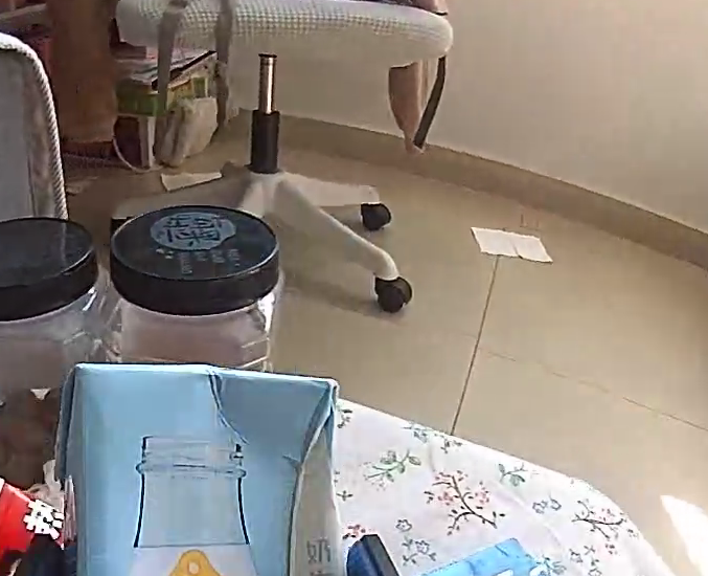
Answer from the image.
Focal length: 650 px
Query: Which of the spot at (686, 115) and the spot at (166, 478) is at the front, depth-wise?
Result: the spot at (166, 478)
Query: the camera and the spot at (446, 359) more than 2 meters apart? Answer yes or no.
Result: no
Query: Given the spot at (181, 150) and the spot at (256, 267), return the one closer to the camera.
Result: the spot at (256, 267)
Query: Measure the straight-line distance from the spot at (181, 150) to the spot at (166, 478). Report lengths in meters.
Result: 1.564 meters
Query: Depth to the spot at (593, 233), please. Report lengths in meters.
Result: 1.566 meters
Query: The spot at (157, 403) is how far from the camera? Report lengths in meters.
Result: 0.095 meters
